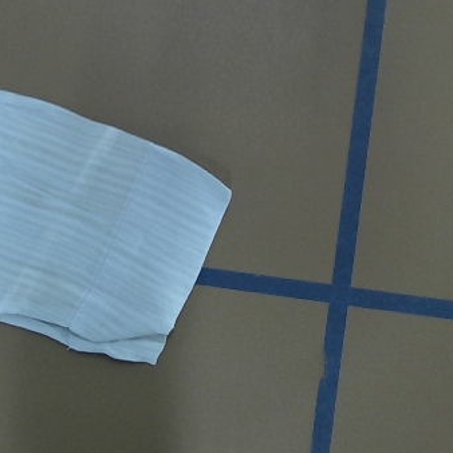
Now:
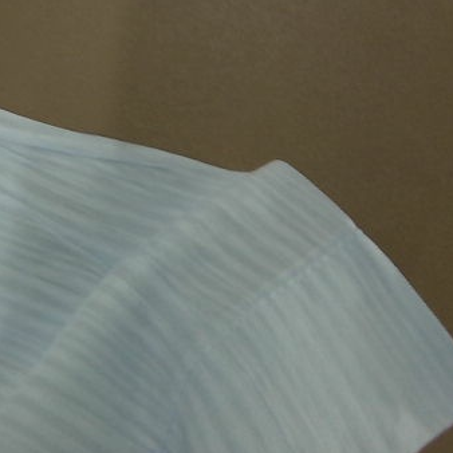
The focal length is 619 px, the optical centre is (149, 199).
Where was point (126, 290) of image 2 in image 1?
[18, 174]
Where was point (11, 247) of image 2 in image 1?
out of view
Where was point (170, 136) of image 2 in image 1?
[46, 90]
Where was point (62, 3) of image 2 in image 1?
out of view
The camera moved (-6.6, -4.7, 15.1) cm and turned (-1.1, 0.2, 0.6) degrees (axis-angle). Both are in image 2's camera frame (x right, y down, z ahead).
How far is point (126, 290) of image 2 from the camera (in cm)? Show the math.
Match in image 1: (18, 174)
Lens distortion: small
Without the rotation = (18, 174) rotated by (1.1, -0.2, -0.6) degrees = (15, 163)
Disparity in y = 163 - 290 = -127 px
Pixels from centre = 163 - 199 = -36 px
Depth = (focal length * move down - pixels from centre * move ahead) / disparity = (619 * (-4.7) - (-36) * 15.1) / (-127) = (-2909.3 - (-543.6)) / (-127) = -2365.7 / (-127) = 18.6 cm
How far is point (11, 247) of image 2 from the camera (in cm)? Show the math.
Match in image 1: out of view, so can't triangulate
Depth: about 19.1 cm
